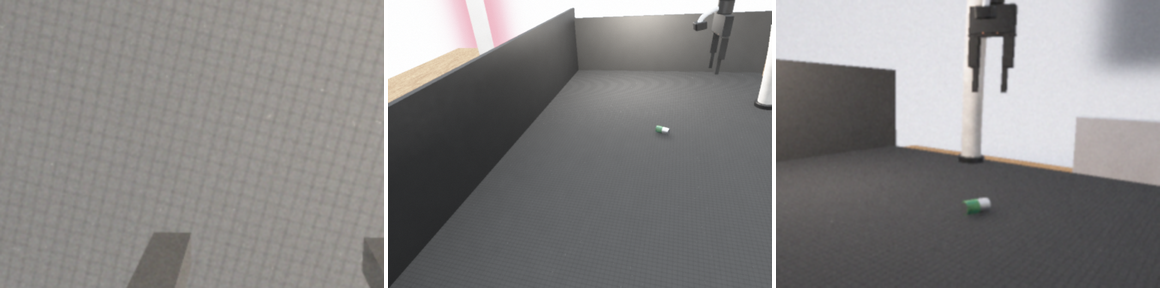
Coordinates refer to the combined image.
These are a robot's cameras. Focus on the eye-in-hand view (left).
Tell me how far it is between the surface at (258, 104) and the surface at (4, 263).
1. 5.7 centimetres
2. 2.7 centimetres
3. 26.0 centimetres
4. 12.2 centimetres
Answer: 3
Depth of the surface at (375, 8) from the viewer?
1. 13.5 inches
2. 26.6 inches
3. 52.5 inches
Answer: 1
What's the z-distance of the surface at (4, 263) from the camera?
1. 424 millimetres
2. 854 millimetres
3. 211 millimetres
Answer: 1
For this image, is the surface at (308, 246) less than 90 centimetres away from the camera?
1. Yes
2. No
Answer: 1
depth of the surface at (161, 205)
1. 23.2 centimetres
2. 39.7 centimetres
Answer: 2
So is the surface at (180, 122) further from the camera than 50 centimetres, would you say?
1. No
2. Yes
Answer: 1
